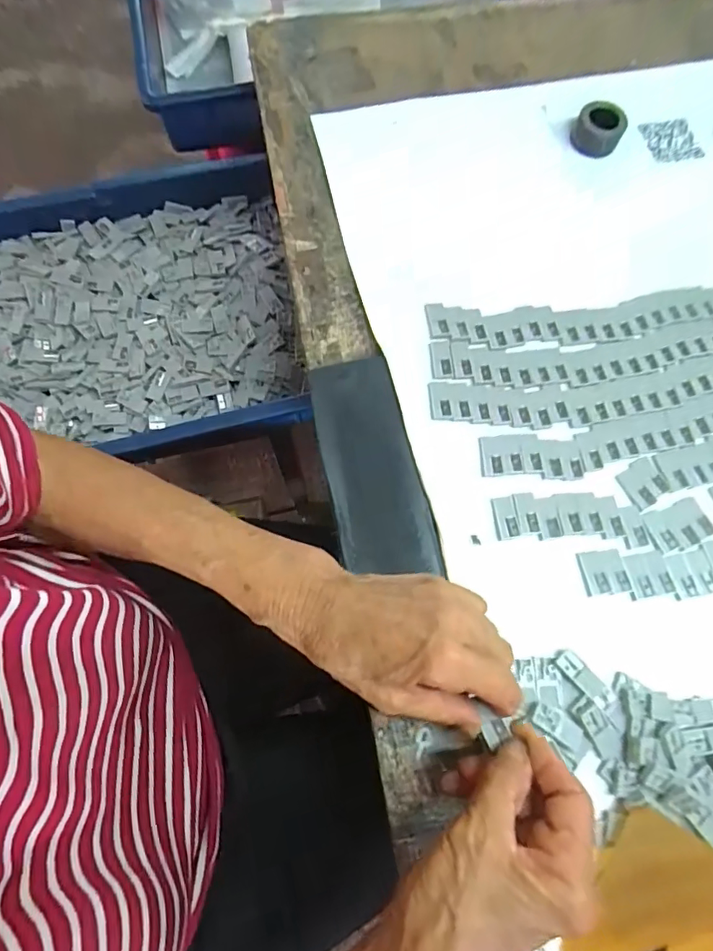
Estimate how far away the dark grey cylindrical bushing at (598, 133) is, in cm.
41.0
